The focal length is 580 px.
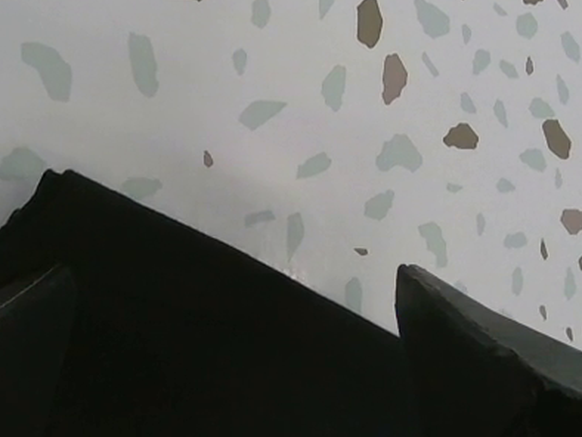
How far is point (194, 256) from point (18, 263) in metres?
0.049

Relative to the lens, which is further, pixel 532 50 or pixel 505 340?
pixel 532 50

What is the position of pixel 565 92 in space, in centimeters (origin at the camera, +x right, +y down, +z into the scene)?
(12.9, -6.0, 27.3)

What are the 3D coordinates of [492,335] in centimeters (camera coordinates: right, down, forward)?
(3.3, 1.9, 9.7)

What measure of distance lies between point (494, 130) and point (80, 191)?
172 millimetres

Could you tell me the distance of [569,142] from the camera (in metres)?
0.271

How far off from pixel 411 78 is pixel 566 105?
3.80 inches

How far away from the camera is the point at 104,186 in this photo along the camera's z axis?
16.0 centimetres

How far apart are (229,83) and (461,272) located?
0.116 m

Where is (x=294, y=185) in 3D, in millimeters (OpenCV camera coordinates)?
(1, -11, 192)

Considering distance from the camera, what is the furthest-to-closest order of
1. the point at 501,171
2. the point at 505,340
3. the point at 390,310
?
the point at 501,171 → the point at 390,310 → the point at 505,340

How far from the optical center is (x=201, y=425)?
17.2cm

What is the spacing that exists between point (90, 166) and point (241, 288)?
0.059 metres

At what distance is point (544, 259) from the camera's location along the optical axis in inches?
10.03

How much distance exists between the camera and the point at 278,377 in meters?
0.187

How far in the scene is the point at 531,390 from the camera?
0.258ft

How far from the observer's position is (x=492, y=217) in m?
0.240

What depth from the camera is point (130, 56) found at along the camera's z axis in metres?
0.166

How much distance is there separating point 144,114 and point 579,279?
20.8 cm

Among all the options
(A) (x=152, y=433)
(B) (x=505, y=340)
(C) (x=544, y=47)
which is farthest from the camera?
(C) (x=544, y=47)

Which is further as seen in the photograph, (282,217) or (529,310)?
(529,310)

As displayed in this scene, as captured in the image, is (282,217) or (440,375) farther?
(282,217)

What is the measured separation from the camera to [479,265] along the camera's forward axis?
0.234 metres
